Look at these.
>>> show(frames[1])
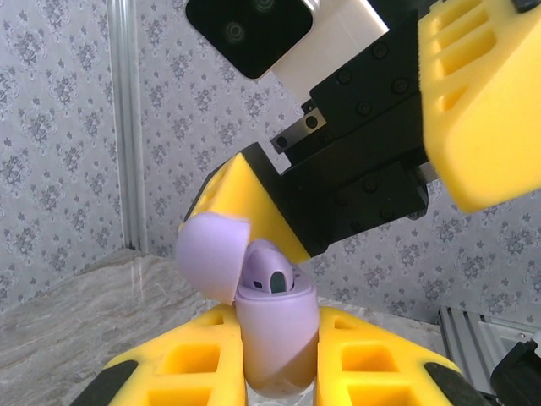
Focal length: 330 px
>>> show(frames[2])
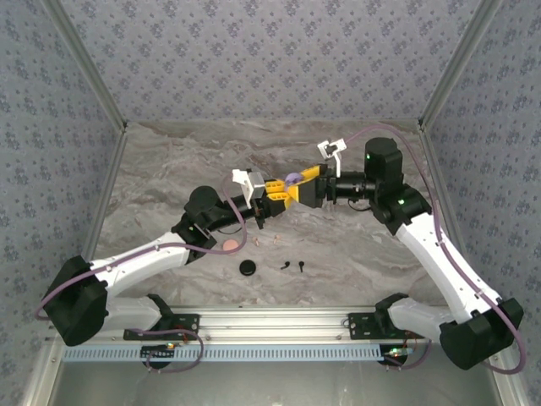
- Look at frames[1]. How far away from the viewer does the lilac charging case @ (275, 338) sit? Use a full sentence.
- The depth of the lilac charging case @ (275, 338) is 72 millimeters.
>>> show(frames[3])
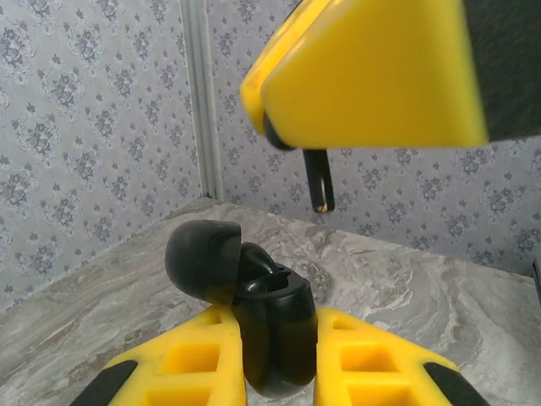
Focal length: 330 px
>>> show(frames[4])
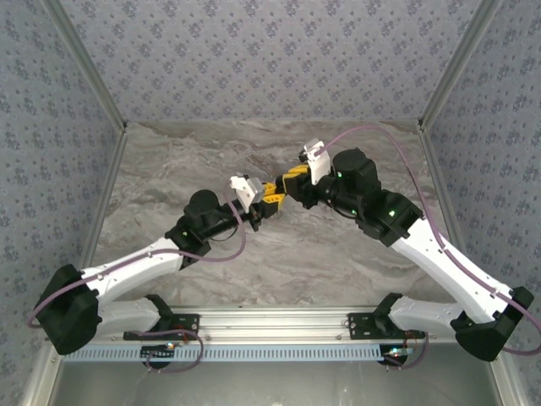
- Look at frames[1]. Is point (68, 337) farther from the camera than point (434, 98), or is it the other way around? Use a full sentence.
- Of point (68, 337) and point (434, 98), the one farther from the camera is point (68, 337).
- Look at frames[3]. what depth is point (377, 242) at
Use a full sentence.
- The distance from the camera to point (377, 242) comes out to 648 millimeters.
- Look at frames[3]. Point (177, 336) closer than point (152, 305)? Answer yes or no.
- Yes
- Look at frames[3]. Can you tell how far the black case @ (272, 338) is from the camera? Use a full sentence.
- The black case @ (272, 338) appears at a camera distance of 74 millimeters.
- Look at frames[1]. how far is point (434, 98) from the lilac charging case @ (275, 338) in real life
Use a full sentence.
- The estimated distance from point (434, 98) to the lilac charging case @ (275, 338) is 60 millimeters.
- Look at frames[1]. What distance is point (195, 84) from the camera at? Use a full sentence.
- The z-distance from the camera to point (195, 84) is 702 millimeters.
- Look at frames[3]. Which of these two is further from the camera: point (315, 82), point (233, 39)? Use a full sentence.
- Seen from the camera, of point (315, 82) and point (233, 39) the further one is point (233, 39).
